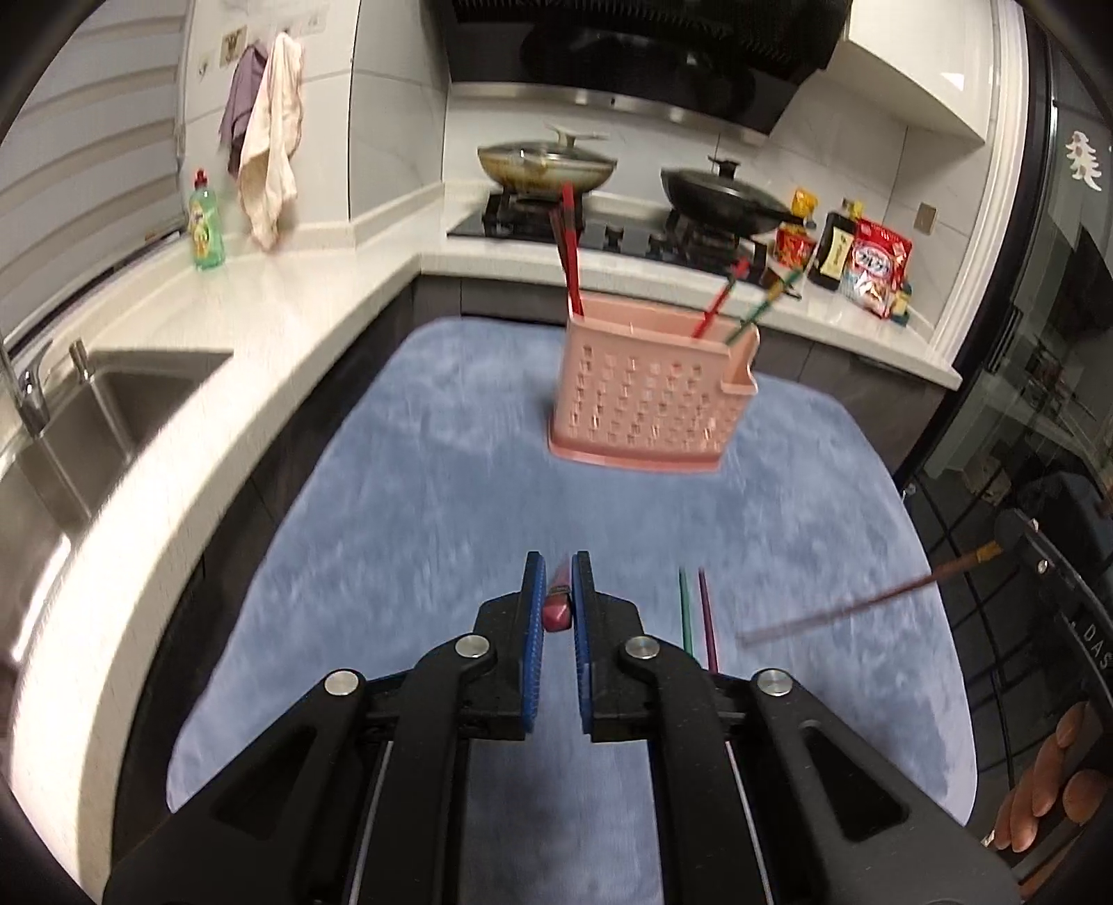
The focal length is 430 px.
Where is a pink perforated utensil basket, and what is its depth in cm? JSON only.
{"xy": [647, 397], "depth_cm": 37.0}
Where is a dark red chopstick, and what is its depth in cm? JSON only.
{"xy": [739, 271], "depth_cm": 35.5}
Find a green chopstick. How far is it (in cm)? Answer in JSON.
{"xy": [686, 604], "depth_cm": 31.5}
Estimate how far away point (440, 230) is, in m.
0.790
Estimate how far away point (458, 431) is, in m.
0.427
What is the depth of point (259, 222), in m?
0.591
